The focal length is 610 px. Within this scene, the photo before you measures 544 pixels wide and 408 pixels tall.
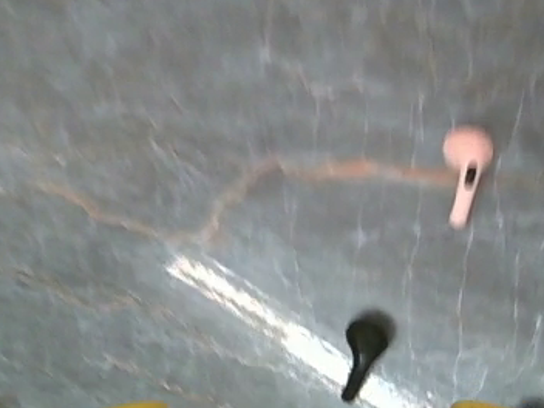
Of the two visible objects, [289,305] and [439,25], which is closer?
[439,25]

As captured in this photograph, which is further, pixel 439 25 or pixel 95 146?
pixel 95 146

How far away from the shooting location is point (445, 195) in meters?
0.21

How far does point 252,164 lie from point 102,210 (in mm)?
76

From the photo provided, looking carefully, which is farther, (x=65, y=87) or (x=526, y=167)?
(x=65, y=87)

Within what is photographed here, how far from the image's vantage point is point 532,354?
0.658 ft

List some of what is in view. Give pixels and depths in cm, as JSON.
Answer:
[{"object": "grey worktop", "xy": [37, 67], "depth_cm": 28.0}, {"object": "small black stemmed earbud", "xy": [365, 353], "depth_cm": 21.6}]

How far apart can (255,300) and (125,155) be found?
0.277 feet

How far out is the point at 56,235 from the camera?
0.28m

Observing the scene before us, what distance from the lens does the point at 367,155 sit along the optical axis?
22.0cm

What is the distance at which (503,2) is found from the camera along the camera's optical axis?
19.8 cm

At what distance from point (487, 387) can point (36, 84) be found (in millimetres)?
230

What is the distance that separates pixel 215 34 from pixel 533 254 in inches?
5.75

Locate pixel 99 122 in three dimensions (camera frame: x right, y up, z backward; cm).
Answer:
(-7.5, 3.5, -26.8)

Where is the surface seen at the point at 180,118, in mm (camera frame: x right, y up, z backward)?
(-38, 35, -251)

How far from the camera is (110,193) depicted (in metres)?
0.27

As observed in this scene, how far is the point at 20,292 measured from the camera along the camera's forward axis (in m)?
0.29

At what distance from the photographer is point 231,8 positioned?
0.24m
